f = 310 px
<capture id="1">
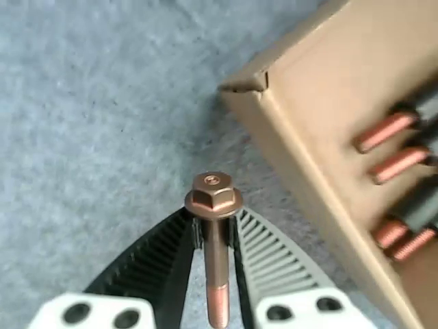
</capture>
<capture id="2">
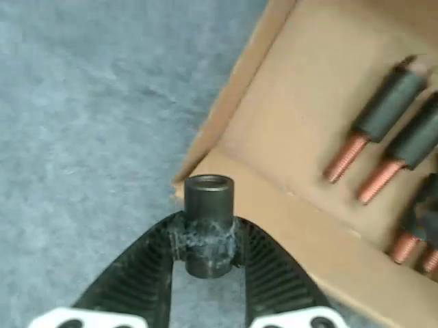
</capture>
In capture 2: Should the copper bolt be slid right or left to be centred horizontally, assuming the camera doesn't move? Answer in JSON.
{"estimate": "left"}
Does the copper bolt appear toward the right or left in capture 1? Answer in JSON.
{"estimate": "right"}
